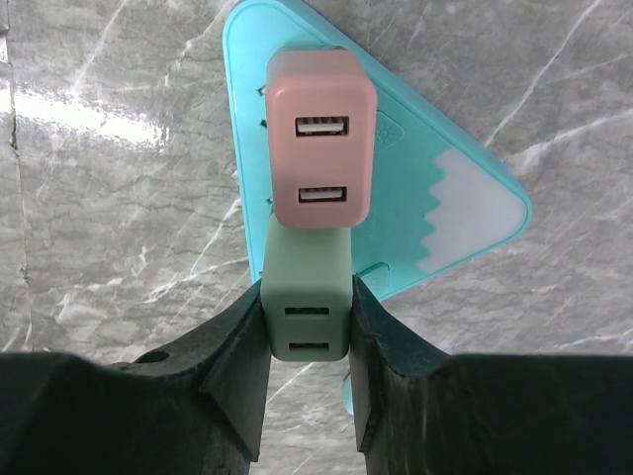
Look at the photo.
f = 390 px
range to the spot at x=230, y=393 (m): 0.072
Euclidean distance the spot at x=139, y=35 to the spot at x=316, y=108 (m): 0.093
the spot at x=139, y=35 depth from viewpoint (m): 0.143
d(the spot at x=293, y=201, the spot at x=230, y=393) (m): 0.053
